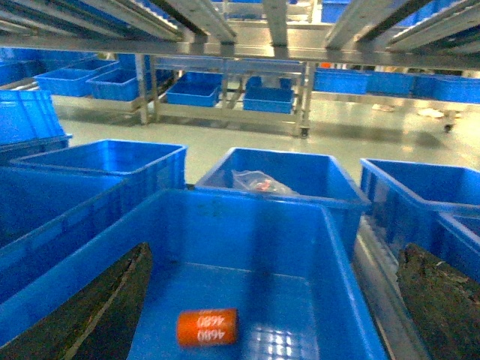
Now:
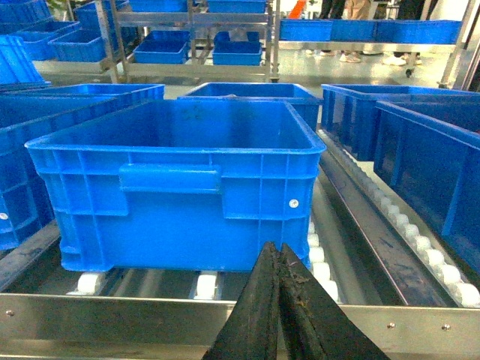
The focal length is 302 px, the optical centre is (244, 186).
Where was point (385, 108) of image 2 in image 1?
[454, 230]
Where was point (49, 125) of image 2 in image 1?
[21, 253]
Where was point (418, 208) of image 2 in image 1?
out of view
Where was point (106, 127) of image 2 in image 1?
[92, 259]
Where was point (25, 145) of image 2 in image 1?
out of view
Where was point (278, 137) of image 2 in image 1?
[311, 246]
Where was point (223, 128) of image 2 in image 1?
[245, 229]
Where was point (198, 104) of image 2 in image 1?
[217, 199]
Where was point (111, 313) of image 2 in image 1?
out of view
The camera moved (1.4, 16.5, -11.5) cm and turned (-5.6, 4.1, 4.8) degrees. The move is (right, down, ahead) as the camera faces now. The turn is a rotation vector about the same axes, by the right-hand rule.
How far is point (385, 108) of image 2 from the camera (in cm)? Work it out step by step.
In image 1: (454, 230)
Lens distortion: small
Corrected for the turn = (454, 230) rotated by (5.6, -4.1, -4.8) degrees = (424, 183)
Parallax in y = 183 - 108 = 75 px
Pixels from centre = 183 - 186 = -3 px
Depth = (focal length · move down - pixels from centre · move ahead) / parallax = (302 · 16.5 - (-3) · (-11.5)) / 75 = (4983 - 34.5) / 75 = 4948.5 / 75 = 66.0 cm
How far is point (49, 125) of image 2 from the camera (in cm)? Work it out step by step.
In image 1: (21, 253)
Lens distortion: small
Corrected for the turn = (21, 253) rotated by (5.6, -4.1, -4.8) degrees = (-4, 245)
Parallax in y = 245 - 125 = 120 px
Pixels from centre = 245 - 186 = 59 px
Depth = (focal length · move down - pixels from centre · move ahead) / parallax = (302 · 16.5 - 59 · (-11.5)) / 120 = (4983 - (-678.5)) / 120 = 5661.5 / 120 = 47.2 cm
